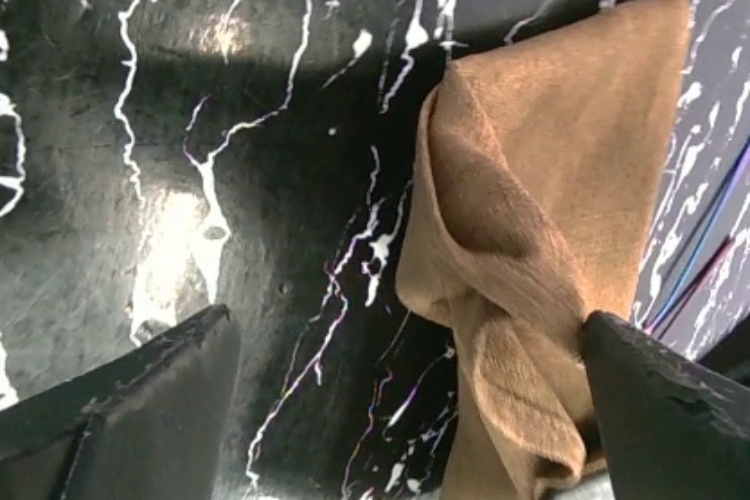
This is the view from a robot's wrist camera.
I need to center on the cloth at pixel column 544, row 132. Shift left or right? right
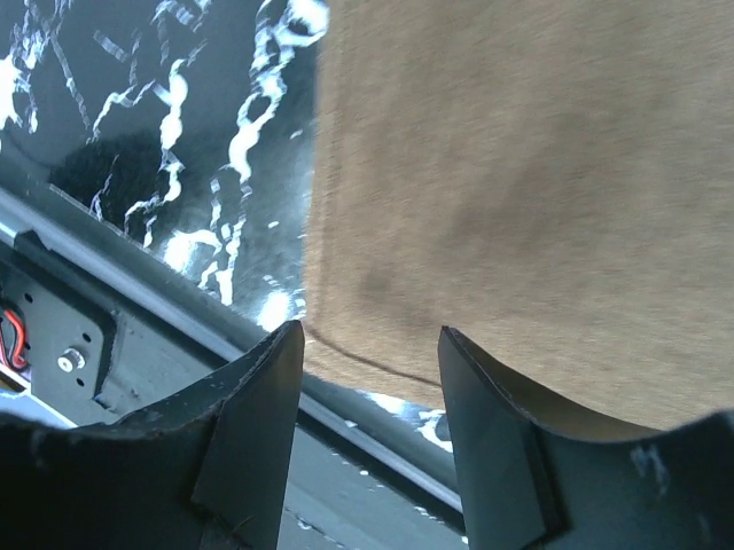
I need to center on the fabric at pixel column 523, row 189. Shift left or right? right
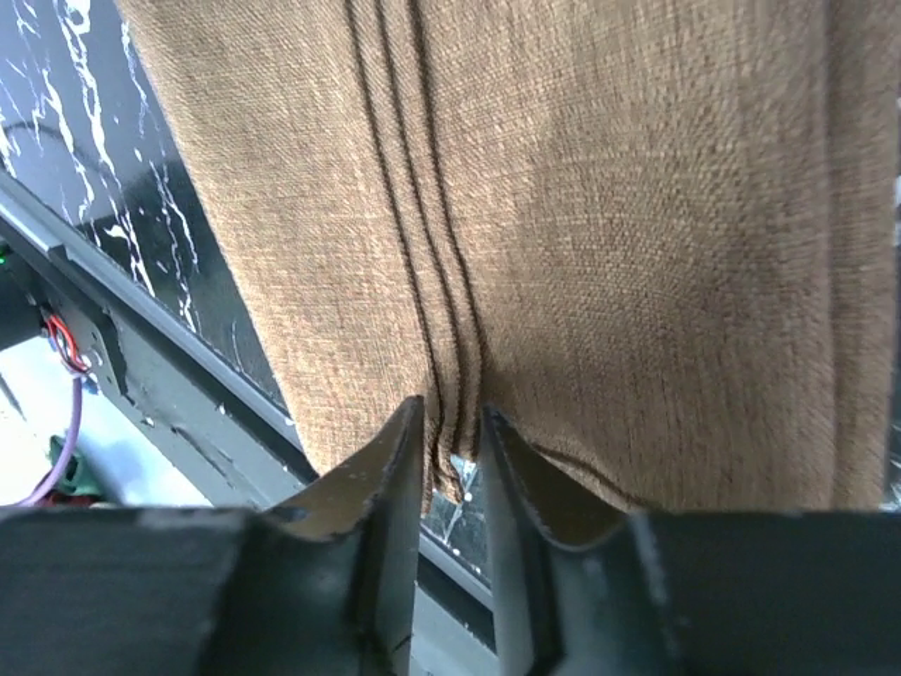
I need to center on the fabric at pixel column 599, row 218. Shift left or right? right
